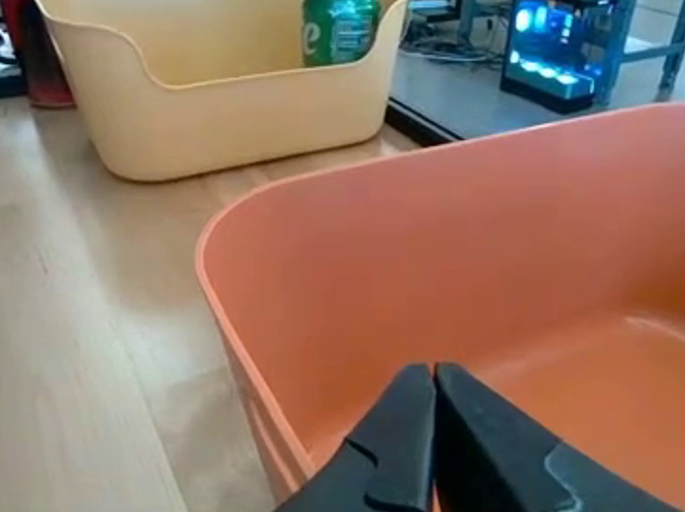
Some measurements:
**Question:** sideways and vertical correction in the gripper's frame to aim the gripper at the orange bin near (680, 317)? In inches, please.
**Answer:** right: 6.1; down: 2.9

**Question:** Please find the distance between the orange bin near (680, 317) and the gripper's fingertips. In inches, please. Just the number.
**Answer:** 10.8

